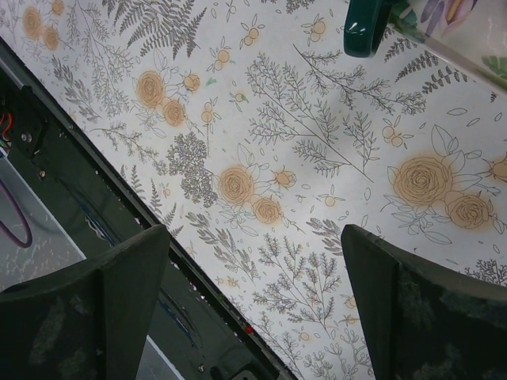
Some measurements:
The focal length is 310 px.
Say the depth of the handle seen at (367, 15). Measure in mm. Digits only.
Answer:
154
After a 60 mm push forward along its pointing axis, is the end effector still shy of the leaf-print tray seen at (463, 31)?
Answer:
Yes.
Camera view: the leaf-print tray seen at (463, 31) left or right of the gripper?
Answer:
right
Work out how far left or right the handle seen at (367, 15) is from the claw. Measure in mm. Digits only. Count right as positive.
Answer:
+57
